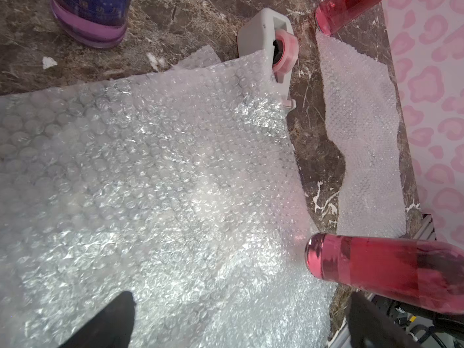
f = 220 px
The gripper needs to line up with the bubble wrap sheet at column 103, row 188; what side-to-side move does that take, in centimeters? Left: 11.6 cm.
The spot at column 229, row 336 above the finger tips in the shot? No.
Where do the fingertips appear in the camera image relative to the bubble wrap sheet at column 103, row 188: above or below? Below.
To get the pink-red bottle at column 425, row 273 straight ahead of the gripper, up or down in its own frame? Down.
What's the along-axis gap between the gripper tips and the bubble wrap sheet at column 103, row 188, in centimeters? ~10.3 cm.
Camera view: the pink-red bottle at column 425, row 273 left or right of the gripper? Right.
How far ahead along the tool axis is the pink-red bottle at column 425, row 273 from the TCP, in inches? ~2.5 in.
